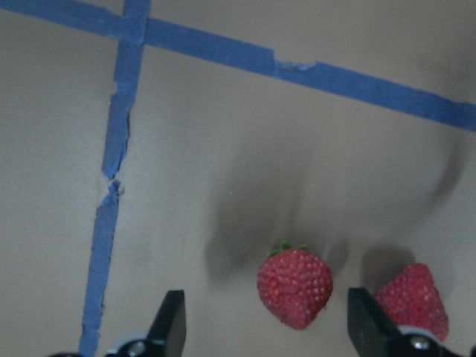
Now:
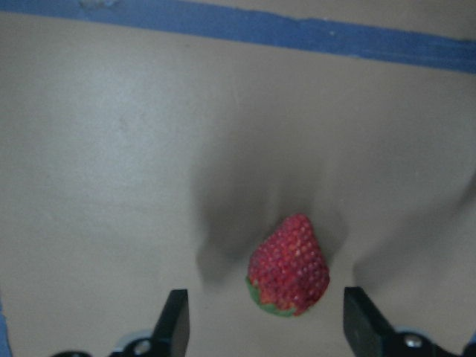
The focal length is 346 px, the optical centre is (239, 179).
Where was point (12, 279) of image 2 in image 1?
[121, 297]
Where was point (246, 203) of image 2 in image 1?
[370, 249]
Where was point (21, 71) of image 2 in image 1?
[205, 110]
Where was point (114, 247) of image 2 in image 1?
[233, 276]
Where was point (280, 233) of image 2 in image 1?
[402, 281]
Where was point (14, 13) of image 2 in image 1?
[216, 63]
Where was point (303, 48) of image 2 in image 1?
[454, 125]
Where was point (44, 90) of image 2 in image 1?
[219, 129]
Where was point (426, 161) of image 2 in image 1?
out of view
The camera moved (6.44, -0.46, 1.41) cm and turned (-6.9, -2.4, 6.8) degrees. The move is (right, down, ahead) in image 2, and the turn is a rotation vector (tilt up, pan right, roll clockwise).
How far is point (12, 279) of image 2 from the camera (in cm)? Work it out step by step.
Same point in image 1: (121, 297)
Lens distortion: small
Without the rotation = (121, 297) rotated by (6.9, 2.4, -6.8) degrees = (152, 263)
Disparity in x = 152 - 12 = 140 px
Pixels from centre = 152 - 239 = -87 px
Depth = (focal length × move right - pixels from centre × move ahead) / disparity = (346 × 6.44 - (-87) × 1.41) / 140 = (2228.24 - (-122.67)) / 140 = 2350.91 / 140 = 16.8 cm
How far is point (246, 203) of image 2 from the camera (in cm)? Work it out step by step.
Same point in image 1: (370, 249)
Lens distortion: small
Without the rotation = (370, 249) rotated by (6.9, 2.4, -6.8) degrees = (390, 191)
Disparity in x = 390 - 246 = 144 px
Pixels from centre = 390 - 239 = 151 px
Depth = (focal length × move right - pixels from centre × move ahead) / disparity = (346 × 6.44 - 151 × 1.41) / 144 = (2228.24 - 212.91) / 144 = 2015.33 / 144 = 14.0 cm
